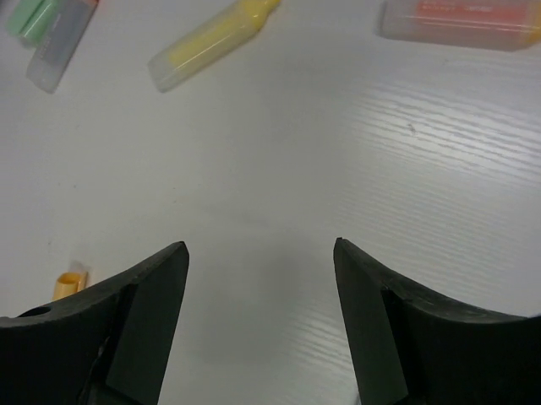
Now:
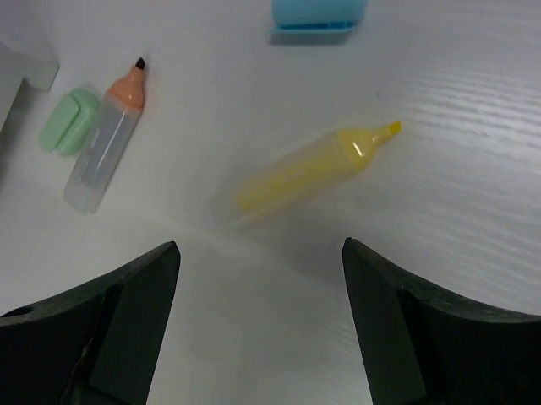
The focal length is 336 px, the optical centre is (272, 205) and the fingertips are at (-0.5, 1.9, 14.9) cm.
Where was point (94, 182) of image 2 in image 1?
[55, 60]
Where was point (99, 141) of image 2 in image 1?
[60, 22]
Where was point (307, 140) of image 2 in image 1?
[220, 12]
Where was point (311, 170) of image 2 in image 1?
[222, 29]
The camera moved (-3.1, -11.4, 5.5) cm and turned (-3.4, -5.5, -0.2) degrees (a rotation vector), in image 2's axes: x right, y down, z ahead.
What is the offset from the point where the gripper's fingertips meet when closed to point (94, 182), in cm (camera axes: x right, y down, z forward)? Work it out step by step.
Same point in image 1: (55, 60)
Lens distortion: small
Without the rotation = (55, 60) rotated by (3.4, 5.5, 0.2) degrees = (94, 44)
Disparity in y = 44 - 182 = -138 px
Pixels from centre = 44 - 205 = -161 px
Depth = (focal length · move down - pixels from centre · move ahead) / disparity = (336 · (-11.4) - (-161) · 5.5) / (-138) = (-3830.4 - (-885.5)) / (-138) = -2944.9 / (-138) = 21.3 cm
Right of the camera = (x - centre x) · depth / focal length = (94 - 272) · 21.3 / 336 = -11.3 cm
Down from the camera = (y - centre y) · depth / focal length = (182 - 205) · 21.3 / 336 = -1.5 cm
From the fingertips = (right, down, depth) - fingertips = (-11.3, -1.5, 21.3) - (-0.5, 1.9, 14.9) = (-10.8, -3.4, 6.4) cm
Is that point where the fingertips would close? no
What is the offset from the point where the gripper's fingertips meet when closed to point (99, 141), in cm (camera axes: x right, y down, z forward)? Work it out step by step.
Same point in image 1: (60, 22)
Lens distortion: small
Without the rotation = (60, 22) rotated by (3.4, 5.5, 0.2) degrees = (97, 5)
Disparity in y = 5 - 141 = -136 px
Pixels from centre = 5 - 205 = -200 px
Depth = (focal length · move down - pixels from centre · move ahead) / disparity = (336 · (-11.4) - (-200) · 5.5) / (-136) = (-3830.4 - (-1100)) / (-136) = -2730.4 / (-136) = 20.1 cm
Right of the camera ≈ -10.5 cm
Down from the camera ≈ -3.9 cm
From the fingertips = (right, down, depth) - fingertips = (-10.5, -3.9, 20.1) - (-0.5, 1.9, 14.9) = (-10.0, -5.8, 5.2) cm
Is that point where the fingertips would close? no
